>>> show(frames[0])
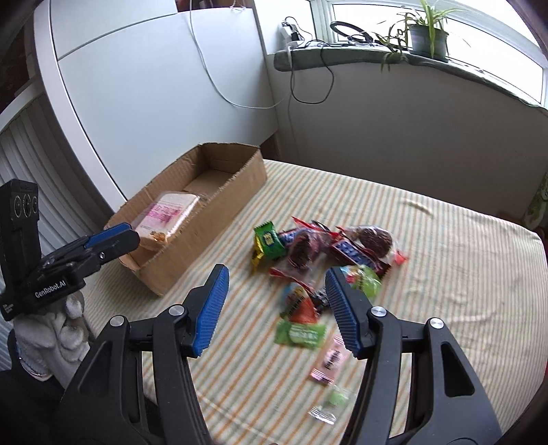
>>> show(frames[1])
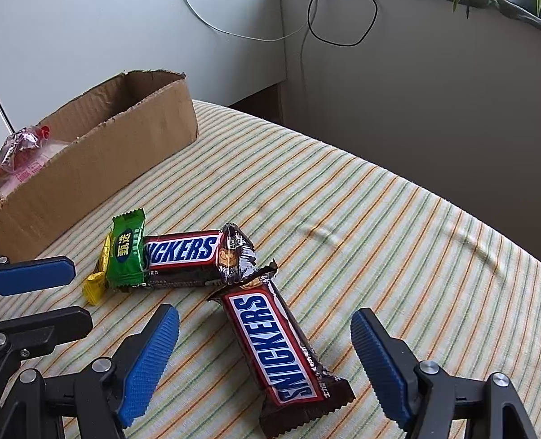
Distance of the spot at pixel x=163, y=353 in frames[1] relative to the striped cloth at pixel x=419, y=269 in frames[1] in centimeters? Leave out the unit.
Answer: 13.9
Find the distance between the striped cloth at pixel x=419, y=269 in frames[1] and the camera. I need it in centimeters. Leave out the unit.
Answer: 14.2
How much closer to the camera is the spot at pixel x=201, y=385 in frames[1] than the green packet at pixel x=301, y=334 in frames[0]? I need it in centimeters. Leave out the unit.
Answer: 6.8
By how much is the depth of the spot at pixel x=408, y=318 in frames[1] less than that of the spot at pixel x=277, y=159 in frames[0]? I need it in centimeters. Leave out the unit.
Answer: 78.3
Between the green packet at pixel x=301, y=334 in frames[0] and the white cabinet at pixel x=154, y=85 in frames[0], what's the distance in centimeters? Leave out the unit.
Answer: 52.7
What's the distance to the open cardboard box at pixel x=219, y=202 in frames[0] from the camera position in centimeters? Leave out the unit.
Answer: 26.6
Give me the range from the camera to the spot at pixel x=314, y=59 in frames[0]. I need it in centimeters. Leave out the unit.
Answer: 52.5
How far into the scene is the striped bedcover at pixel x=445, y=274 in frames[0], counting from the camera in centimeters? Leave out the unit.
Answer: 18.5
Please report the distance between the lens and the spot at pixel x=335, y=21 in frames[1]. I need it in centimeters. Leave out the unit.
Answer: 47.0
